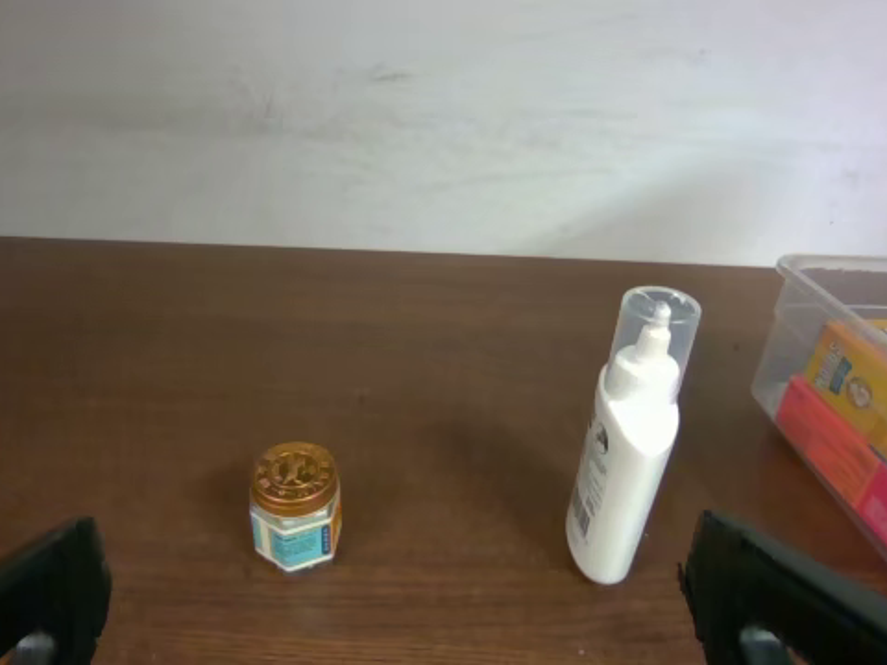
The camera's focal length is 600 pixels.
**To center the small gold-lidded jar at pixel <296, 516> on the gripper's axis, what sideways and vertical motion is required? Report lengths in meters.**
left: 0.047, down: 0.118

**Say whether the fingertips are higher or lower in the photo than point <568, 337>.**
lower

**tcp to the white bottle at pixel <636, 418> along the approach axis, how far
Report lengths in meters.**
0.129

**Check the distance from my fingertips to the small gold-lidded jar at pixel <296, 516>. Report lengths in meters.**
0.184

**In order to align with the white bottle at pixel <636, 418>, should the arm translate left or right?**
right

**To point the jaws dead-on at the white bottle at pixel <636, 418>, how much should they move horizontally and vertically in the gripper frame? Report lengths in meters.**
right: 0.093, down: 0.063

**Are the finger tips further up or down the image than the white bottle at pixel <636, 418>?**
down

